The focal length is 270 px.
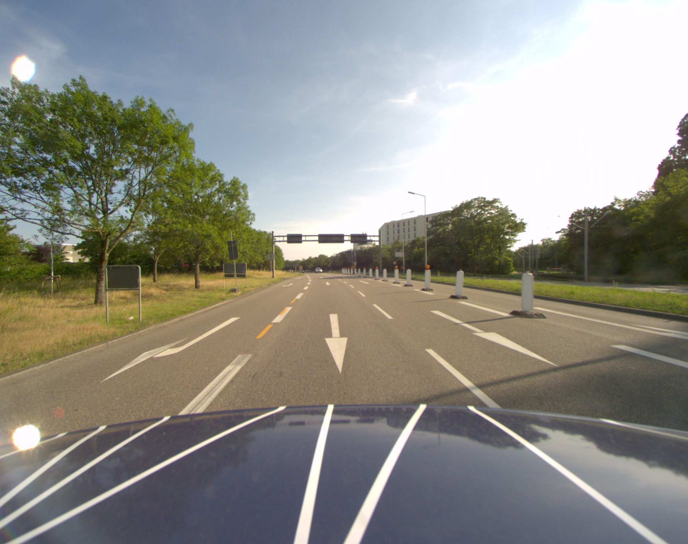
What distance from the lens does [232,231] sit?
21310 millimetres

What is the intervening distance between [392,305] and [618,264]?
3936 centimetres

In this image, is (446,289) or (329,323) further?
(446,289)

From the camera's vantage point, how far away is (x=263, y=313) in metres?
10.3

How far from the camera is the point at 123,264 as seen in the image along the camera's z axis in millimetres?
35774

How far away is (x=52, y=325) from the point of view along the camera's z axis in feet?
26.5

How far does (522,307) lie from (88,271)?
4137 cm

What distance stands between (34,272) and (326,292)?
97.0 feet

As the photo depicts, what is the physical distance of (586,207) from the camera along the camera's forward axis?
155 feet

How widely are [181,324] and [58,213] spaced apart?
5.83 m

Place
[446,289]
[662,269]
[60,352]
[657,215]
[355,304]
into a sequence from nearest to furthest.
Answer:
[60,352] → [355,304] → [446,289] → [662,269] → [657,215]

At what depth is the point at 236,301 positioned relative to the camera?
1453 centimetres

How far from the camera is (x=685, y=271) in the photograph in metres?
24.4

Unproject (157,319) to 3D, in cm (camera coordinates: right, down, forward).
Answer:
(-621, 159, 875)

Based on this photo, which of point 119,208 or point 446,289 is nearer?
point 119,208

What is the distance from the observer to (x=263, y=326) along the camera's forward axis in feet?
26.2

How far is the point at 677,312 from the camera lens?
7670 mm

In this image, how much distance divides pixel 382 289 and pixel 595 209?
4672 centimetres

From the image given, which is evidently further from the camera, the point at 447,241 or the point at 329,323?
the point at 447,241

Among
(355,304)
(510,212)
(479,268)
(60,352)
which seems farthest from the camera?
(479,268)

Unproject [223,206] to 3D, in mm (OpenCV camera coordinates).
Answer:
(-9548, -5130, 20914)

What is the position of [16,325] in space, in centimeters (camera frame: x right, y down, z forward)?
(-970, 159, 760)

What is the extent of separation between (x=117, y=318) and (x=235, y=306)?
4412 millimetres
